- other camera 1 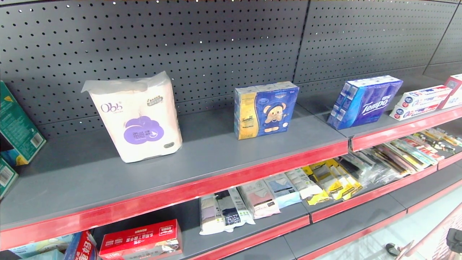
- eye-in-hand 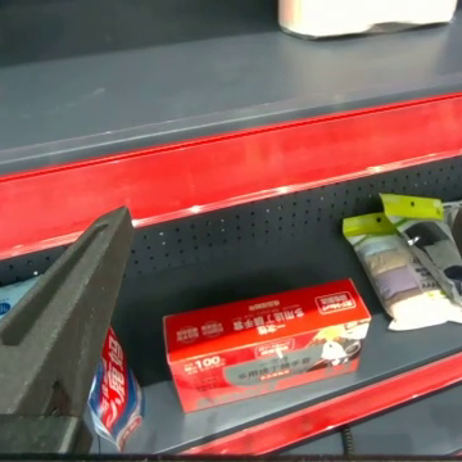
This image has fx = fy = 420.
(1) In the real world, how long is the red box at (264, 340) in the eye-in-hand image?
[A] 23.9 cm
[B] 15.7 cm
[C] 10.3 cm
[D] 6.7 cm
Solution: [A]
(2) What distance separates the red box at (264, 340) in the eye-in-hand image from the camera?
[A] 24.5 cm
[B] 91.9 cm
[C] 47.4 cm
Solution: [C]
